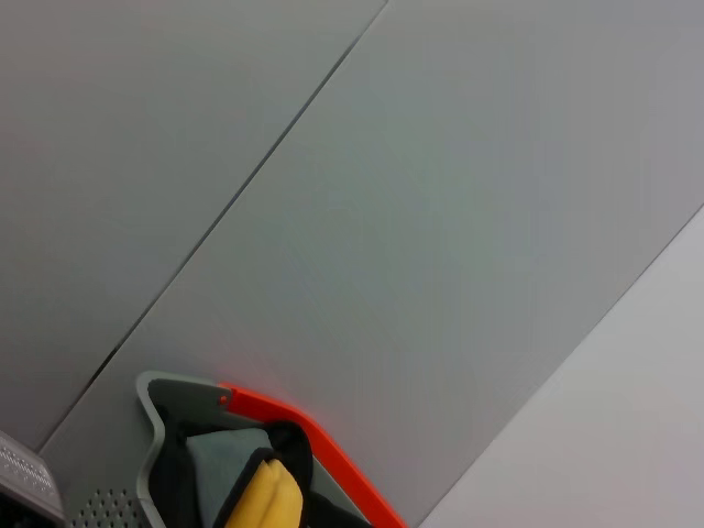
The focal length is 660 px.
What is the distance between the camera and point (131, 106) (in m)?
0.57

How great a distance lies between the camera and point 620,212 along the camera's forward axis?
2.330 ft

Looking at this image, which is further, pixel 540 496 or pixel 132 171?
pixel 540 496

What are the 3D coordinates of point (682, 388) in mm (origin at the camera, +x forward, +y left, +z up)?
(673, -323, -123)

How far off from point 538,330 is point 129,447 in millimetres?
445

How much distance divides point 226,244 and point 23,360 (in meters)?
0.21

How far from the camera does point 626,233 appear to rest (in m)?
0.72

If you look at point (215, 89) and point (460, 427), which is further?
point (460, 427)

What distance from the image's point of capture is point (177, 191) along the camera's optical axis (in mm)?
604

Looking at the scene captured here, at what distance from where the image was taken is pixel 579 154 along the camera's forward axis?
2.221 feet

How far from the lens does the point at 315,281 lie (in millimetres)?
665

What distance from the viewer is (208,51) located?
1.871ft

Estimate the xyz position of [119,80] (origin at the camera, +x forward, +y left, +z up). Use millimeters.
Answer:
(562, 201, 155)

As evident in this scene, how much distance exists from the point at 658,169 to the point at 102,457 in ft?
1.96

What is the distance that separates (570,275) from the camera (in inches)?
28.57

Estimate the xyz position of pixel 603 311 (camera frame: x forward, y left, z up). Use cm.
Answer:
(74.8, -27.2, -5.2)

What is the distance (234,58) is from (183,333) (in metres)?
0.26

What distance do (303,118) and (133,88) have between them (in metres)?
0.15

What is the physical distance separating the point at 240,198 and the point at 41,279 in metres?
0.19

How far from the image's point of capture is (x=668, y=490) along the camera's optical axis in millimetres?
652

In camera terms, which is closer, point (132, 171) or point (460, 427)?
point (132, 171)
